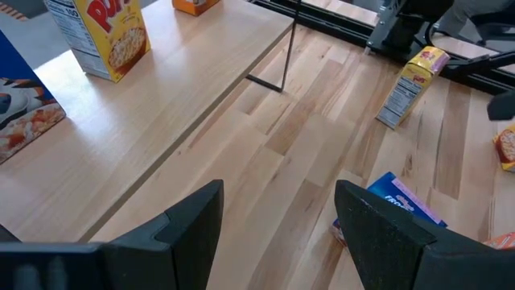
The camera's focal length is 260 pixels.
(1) Considering only up and down in the image, which one takes the gripper away from the yellow cereal box @ (100, 24)?
Solution: Down
(2) hand right of the yellow cereal box @ (100, 24)? Yes or no?
Solution: Yes
(3) Quick check: if the gripper pushes 4 inches straight ahead, do the fingertips stop short of the yellow cereal box @ (100, 24)? Yes or no?
Solution: Yes
(4) Should the blue cereal box @ (30, 109) go left or right, in this view, to end up in line with the gripper?
Solution: Right
(5) with the blue cereal box @ (30, 109) as reference, is the yellow cereal box @ (100, 24) up or down in the image
Solution: Up
